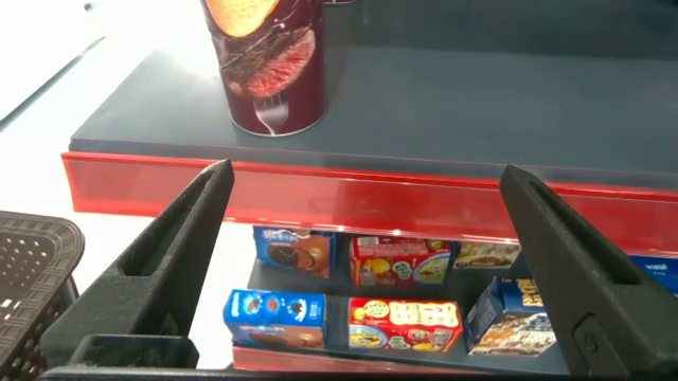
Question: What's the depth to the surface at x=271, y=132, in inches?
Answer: The depth of the surface at x=271, y=132 is 8.9 inches.

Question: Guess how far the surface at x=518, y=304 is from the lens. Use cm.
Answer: The range from the camera to the surface at x=518, y=304 is 42.0 centimetres.

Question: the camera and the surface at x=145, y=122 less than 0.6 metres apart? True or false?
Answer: True

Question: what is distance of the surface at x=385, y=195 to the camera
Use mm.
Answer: The distance between the lens and the surface at x=385, y=195 is 214 millimetres.

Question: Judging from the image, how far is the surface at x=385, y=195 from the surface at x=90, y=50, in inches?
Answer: In the real scene, the surface at x=385, y=195 and the surface at x=90, y=50 are separated by 105.0 inches, point to point.

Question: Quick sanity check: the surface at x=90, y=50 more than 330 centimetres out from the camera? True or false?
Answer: False

